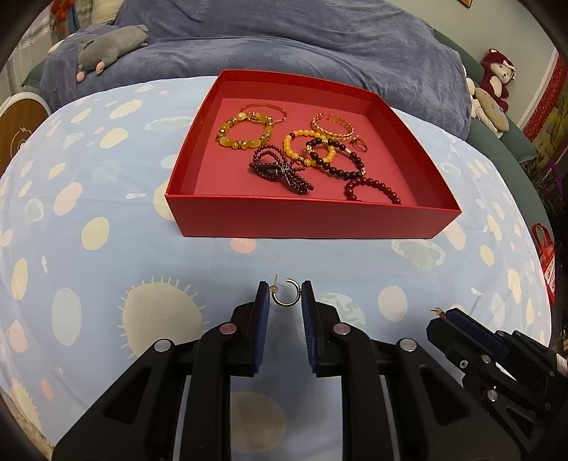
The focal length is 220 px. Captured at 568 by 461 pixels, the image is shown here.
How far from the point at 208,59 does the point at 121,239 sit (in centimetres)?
78.4

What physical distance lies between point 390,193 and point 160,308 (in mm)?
236

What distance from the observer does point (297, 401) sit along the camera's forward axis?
0.355 feet

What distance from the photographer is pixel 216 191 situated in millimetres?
182

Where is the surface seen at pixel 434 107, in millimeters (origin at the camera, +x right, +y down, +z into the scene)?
(716, -587, 735)

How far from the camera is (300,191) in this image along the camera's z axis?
7.53 inches

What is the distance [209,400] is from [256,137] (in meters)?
0.242

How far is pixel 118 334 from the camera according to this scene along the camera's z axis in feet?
0.351

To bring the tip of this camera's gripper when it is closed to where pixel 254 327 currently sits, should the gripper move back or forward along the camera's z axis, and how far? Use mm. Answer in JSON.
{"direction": "back", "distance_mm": 48}

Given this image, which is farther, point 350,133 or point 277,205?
point 350,133

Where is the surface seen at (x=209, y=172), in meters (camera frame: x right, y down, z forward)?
(-0.070, -0.055, 0.192)

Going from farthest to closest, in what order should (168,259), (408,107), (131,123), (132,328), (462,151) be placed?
(408,107)
(462,151)
(131,123)
(168,259)
(132,328)

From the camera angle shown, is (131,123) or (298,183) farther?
(131,123)

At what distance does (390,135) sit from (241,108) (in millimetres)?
210

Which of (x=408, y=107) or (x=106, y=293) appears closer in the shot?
(x=106, y=293)

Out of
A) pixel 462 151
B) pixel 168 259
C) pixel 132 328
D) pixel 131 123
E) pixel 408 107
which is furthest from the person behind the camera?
pixel 408 107

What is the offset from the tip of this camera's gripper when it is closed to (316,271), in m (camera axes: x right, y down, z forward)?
(0.024, -0.005, 0.029)

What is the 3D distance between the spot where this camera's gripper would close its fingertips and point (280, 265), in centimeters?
2.8

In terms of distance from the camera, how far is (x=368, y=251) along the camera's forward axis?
17.6 centimetres

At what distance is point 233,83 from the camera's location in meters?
0.257

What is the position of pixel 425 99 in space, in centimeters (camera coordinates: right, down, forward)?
(65.6, -60.9, 72.4)

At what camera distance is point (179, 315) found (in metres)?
0.126

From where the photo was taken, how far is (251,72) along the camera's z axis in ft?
0.809

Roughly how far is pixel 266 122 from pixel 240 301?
209 millimetres

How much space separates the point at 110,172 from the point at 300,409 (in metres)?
0.276

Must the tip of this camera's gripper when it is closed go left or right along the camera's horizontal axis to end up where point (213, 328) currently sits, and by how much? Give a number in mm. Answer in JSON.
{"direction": "left", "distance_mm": 28}

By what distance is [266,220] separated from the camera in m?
0.144
